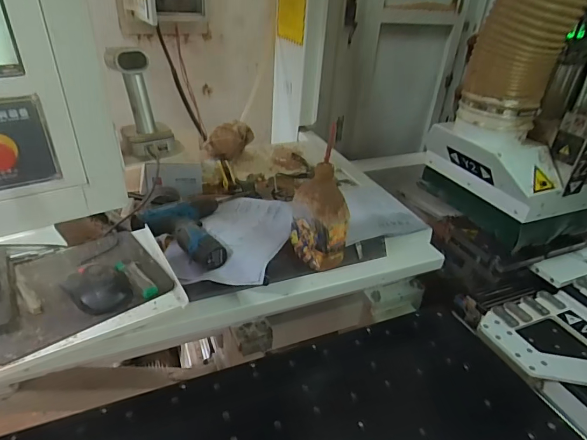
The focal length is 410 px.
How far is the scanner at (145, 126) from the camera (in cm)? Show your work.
Edge pixels: (127, 47), (151, 158)
Physical span ~ 19.6 cm
Span in pixels = sqrt((151 - 127)**2 + (158 - 47)**2) = 114 px
Depth = focal length * physical span / span in pixels = 410 * 19.6 / 114 = 70.5 cm
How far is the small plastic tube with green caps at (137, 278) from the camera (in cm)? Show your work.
Edge pixels: (120, 262), (153, 298)
Physical span ~ 6.8 cm
Span in pixels = sqrt((153 - 120)**2 + (298 - 262)**2) = 49 px
Depth = focal length * physical span / span in pixels = 410 * 6.8 / 49 = 56.9 cm
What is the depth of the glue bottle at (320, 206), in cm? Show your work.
Edge pixels: (335, 121), (331, 269)
Physical span ~ 26.7 cm
Span in pixels = sqrt((335 - 331)**2 + (269 - 121)**2) = 148 px
Depth = focal length * physical span / span in pixels = 410 * 26.7 / 148 = 74.0 cm
